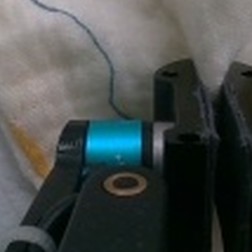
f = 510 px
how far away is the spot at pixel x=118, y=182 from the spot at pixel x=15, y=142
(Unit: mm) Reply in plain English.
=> Around 35mm, point to point.
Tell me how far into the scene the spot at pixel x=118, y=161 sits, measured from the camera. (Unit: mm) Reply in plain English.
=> 78mm, roughly.
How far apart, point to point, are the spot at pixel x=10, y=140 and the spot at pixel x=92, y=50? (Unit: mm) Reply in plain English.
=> They're about 23mm apart.
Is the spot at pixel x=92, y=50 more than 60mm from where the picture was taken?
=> Yes
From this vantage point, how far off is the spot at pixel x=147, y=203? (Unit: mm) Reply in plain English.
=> It's 65mm away.
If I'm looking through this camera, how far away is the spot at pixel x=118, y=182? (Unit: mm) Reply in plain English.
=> Maybe 71mm.
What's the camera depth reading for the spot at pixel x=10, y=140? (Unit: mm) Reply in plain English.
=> It's roughly 100mm from the lens.
